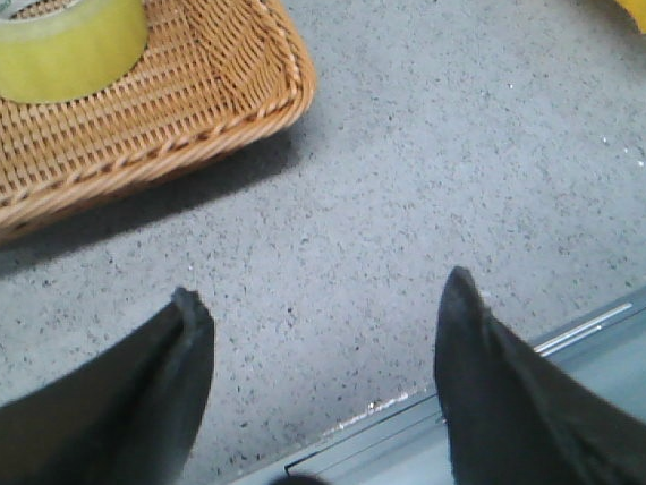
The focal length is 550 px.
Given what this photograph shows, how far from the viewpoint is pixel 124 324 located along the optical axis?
290 mm

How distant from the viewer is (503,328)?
0.320ft

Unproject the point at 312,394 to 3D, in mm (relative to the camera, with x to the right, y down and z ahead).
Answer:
(-5, 74, 276)

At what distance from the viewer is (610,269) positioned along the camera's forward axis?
0.31 meters

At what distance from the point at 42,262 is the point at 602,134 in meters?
0.34

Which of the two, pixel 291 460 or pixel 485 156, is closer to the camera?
pixel 291 460

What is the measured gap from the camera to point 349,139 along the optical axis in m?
0.34

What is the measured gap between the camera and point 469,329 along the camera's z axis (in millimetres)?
102

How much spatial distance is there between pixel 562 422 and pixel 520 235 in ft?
0.84

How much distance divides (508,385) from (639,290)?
259 millimetres

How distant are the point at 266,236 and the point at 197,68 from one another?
0.401 feet

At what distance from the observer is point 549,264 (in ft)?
1.01

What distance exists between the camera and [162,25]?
36.4cm

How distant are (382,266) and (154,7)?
0.778 feet

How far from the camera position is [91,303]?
0.29 m

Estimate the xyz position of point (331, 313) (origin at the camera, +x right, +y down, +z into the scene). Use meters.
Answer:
(0.005, 0.037, 0.294)

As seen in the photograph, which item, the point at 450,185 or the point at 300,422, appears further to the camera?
the point at 450,185

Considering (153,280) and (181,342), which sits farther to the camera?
(153,280)

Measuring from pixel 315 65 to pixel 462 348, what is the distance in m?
0.30

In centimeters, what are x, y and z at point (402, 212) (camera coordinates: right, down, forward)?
(4.6, -1.7, 32.1)

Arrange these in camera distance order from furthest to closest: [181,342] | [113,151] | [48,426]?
1. [113,151]
2. [181,342]
3. [48,426]

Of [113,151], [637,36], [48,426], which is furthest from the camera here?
[637,36]

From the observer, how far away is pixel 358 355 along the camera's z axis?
11.21 inches
